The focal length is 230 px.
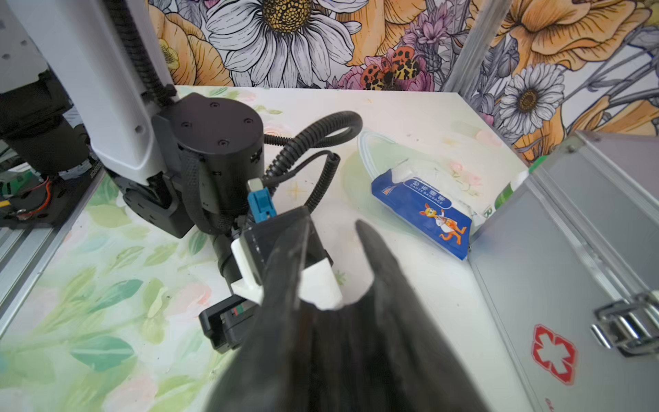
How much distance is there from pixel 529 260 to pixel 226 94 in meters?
0.569

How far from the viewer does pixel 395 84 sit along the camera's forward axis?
23.56 inches

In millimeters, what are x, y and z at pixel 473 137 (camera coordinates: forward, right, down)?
(479, 312, -152)

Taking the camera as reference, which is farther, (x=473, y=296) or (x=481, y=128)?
(x=481, y=128)

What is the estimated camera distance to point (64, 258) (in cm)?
25.7

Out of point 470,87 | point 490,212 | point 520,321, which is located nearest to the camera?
point 520,321

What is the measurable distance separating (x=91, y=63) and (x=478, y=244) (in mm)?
367

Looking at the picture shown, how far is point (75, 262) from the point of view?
0.255m

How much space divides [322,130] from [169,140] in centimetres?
11.4

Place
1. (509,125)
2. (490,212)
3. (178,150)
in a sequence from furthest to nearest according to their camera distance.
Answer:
(509,125) > (490,212) > (178,150)

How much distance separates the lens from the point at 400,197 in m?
0.313

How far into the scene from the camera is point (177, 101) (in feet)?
0.559

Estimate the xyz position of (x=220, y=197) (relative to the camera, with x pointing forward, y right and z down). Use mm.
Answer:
(172, -77, -12)

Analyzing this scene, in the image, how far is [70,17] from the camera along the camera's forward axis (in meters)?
0.121

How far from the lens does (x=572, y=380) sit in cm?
17.5

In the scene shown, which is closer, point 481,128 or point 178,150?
point 178,150

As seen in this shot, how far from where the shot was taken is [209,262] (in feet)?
0.878

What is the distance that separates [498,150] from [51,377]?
2.234 ft

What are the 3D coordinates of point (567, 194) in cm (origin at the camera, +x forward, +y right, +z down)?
(18.2, 19.3, -1.6)

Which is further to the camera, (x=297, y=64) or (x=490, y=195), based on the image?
(x=297, y=64)

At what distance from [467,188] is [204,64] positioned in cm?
59.2

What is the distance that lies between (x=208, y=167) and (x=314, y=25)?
485 millimetres

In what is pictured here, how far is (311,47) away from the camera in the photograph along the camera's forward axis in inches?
20.31
